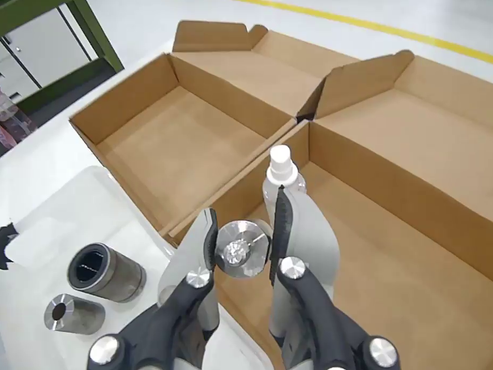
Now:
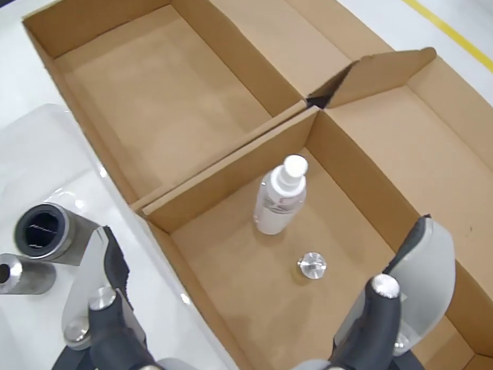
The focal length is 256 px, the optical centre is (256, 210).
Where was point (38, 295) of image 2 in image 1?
[89, 335]
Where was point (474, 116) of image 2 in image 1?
[469, 93]
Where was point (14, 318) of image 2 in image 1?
[70, 360]
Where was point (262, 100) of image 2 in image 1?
[263, 133]
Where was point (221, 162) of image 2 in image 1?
[230, 183]
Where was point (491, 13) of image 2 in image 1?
[479, 16]
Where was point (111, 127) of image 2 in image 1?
[143, 184]
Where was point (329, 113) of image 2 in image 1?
[318, 122]
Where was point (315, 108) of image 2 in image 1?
[304, 121]
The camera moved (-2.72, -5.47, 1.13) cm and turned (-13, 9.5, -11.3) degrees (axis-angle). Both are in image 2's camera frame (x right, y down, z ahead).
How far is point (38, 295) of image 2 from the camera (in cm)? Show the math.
Match in image 1: (89, 335)
Lens distortion: too large to triangulate
Depth ≈ 26.8 cm
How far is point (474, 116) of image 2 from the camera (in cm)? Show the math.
Match in image 1: (469, 93)
Lens distortion: too large to triangulate
Depth ≈ 34.3 cm
